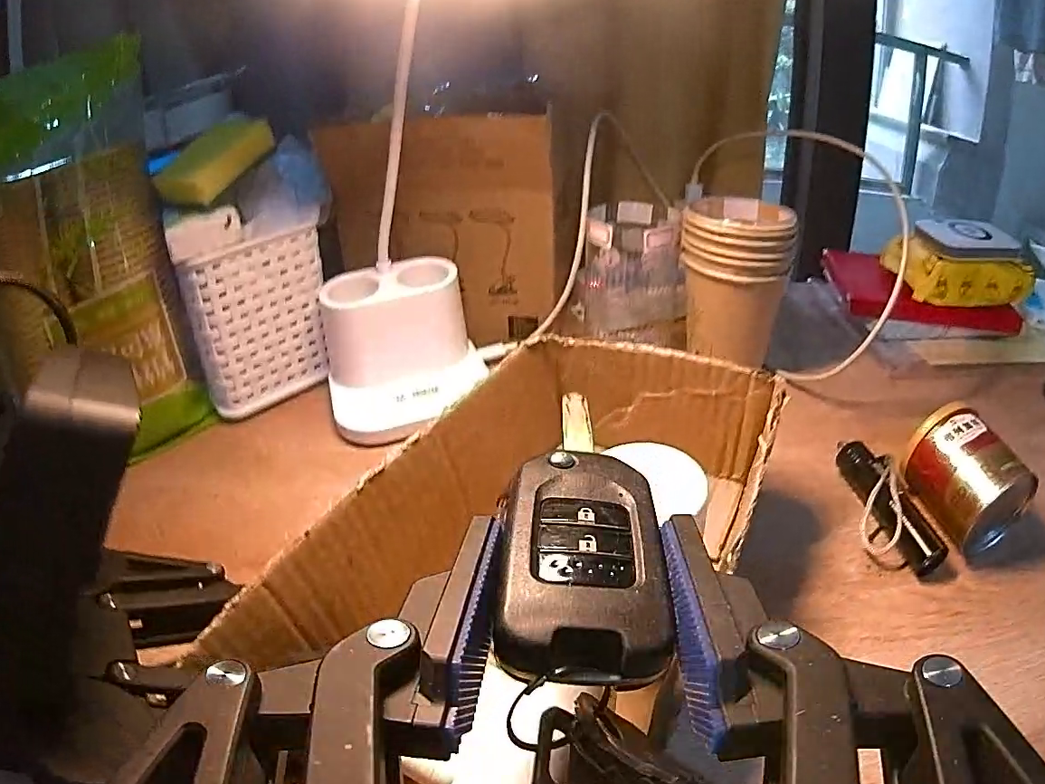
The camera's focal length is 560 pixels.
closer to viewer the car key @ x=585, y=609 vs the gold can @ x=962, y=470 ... the car key
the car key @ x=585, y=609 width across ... 3.0 cm
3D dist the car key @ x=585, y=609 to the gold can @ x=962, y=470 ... 22.5 cm
